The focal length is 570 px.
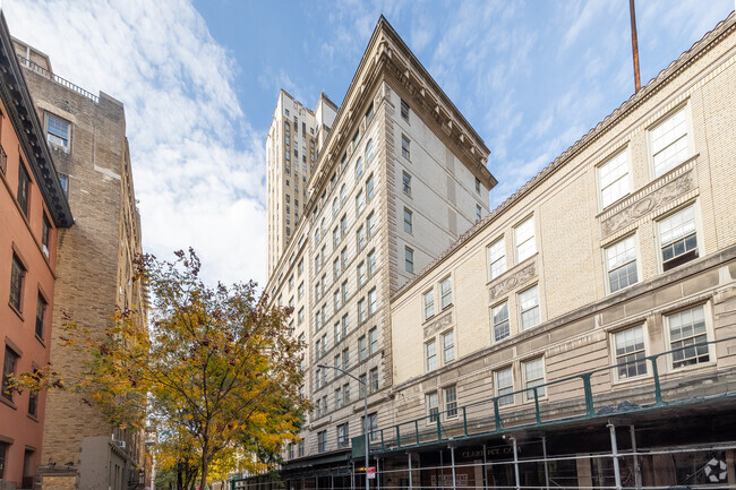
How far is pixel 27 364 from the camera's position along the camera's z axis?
2367 centimetres

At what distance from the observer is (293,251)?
69.1 m

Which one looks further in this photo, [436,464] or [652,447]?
[436,464]

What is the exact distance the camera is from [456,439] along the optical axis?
21016mm

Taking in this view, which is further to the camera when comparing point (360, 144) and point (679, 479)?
point (360, 144)

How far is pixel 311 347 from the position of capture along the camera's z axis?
183 feet

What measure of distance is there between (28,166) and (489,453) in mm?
22446

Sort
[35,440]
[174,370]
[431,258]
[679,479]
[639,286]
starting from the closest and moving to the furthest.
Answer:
[679,479] < [639,286] < [174,370] < [35,440] < [431,258]

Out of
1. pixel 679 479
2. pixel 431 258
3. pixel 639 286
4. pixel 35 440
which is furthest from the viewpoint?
pixel 431 258

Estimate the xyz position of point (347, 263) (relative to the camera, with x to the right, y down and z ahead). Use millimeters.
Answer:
(-1741, 1506, 47594)

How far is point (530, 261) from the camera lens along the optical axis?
2380cm

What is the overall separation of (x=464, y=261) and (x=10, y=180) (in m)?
20.0

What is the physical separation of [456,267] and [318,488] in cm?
2242

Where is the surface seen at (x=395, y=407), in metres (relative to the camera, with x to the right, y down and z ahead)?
(1.69, 9.93, 34.88)

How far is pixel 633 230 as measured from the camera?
61.6 feet

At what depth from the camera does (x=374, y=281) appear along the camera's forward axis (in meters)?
41.0

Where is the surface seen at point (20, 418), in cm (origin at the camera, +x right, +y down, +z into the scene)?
(-1386, 692, 2288)

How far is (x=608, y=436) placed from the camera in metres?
17.2

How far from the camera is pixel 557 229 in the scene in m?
22.4

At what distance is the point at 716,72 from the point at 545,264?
896cm

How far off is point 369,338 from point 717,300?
2744cm

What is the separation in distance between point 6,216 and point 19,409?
312 inches

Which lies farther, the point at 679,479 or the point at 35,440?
the point at 35,440
